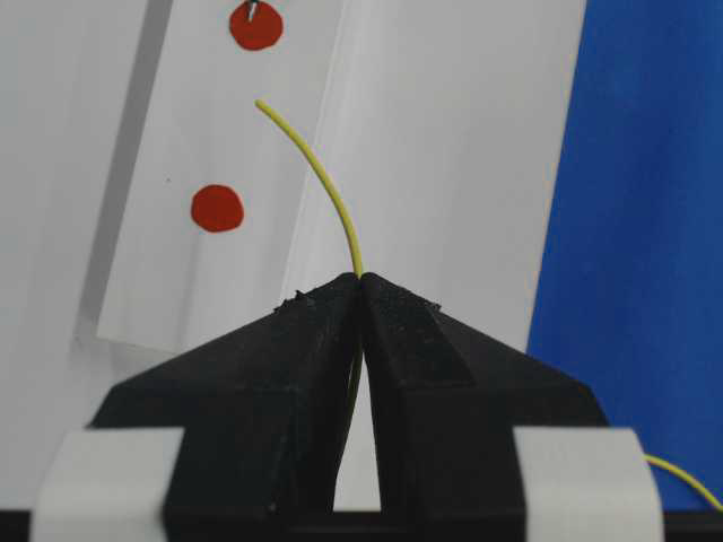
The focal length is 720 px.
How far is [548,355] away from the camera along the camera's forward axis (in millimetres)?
265

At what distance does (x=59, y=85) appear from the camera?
0.809 feet

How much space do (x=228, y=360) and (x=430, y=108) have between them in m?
0.192

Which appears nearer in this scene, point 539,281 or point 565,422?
point 565,422

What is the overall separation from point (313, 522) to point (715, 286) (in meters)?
0.240

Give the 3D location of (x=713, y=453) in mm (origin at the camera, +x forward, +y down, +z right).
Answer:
(264, 69, 135)

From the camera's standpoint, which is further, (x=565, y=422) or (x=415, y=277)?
(x=415, y=277)

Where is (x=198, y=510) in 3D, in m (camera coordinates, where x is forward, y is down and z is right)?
(0.062, 0.021, -0.013)

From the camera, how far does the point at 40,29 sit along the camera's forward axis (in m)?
0.247

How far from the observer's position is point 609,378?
0.266 meters

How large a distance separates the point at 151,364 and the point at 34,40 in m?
0.119

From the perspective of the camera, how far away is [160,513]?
62 millimetres

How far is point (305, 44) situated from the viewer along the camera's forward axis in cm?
23.1

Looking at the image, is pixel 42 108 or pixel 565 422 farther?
pixel 42 108

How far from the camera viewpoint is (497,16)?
26.3cm

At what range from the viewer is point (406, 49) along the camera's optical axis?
0.261m

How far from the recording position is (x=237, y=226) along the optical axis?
0.232 m

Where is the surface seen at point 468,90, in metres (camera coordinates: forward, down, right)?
(0.263, -0.064, 0.044)

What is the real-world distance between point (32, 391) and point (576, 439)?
21.9cm

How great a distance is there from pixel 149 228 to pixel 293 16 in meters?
0.082

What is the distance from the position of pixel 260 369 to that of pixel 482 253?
0.189 m
